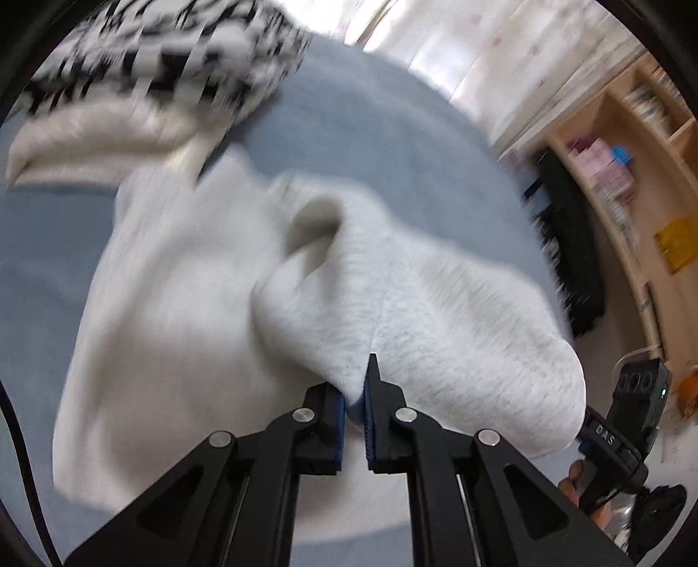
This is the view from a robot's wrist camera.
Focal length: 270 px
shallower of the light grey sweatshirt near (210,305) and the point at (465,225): The light grey sweatshirt near (210,305).
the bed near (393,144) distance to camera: 40.5 cm.
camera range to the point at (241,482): 5.5 cm.
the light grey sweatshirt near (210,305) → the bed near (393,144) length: 40.6 cm.
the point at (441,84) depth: 84.6 cm.
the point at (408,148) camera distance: 42.5 cm.
